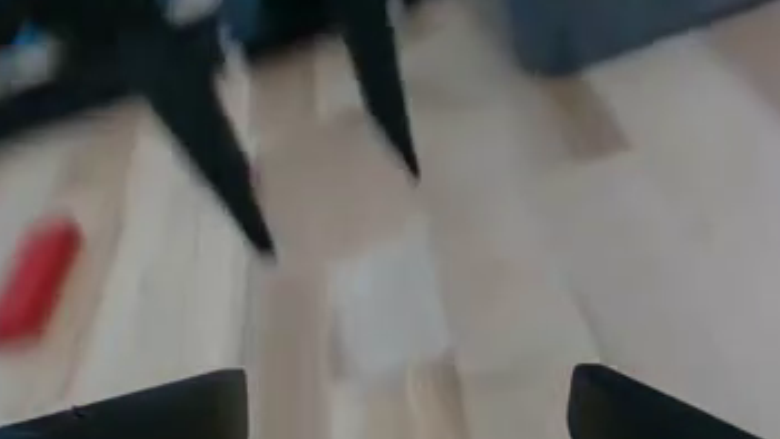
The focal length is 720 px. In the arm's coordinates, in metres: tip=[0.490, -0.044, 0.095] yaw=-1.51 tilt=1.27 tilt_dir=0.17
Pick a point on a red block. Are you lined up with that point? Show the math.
Red block: at (32, 286)
Spot straight below the gripper: below the image
Gap right in the image: about -0.193 m
Gap up in the image: about 0.191 m
Image right, in the arm's axes = (cos(yaw), sin(yaw)) = (cos(-1.51), sin(-1.51)) = (0.061, -0.998)
Image up, in the arm's axes = (-sin(yaw), cos(yaw)) = (0.998, 0.061)
Move = gap right * image right + gap up * image up = -0.193 * (0.061, -0.998) + 0.191 * (0.998, 0.061) = (0.179, 0.204) m
Goal = tip + move = (0.490, -0.044) + (0.179, 0.204) = (0.669, 0.160) m
Length of the move = sqrt(0.179^2 + 0.204^2) = 0.271 m
Lined up (within 0.02 m)? 0.271 >= 0.02, so no
